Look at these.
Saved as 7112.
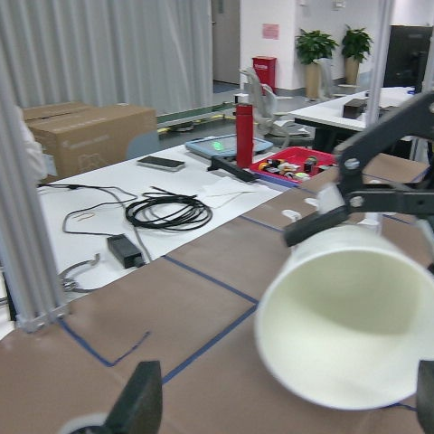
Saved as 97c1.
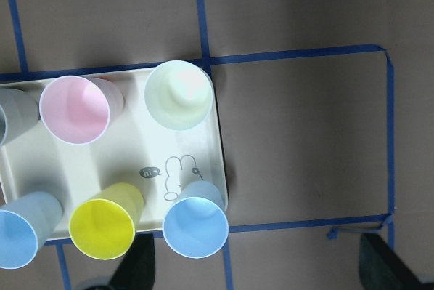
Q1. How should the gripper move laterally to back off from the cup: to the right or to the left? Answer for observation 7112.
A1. left

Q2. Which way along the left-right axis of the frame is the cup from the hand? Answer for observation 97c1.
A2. left

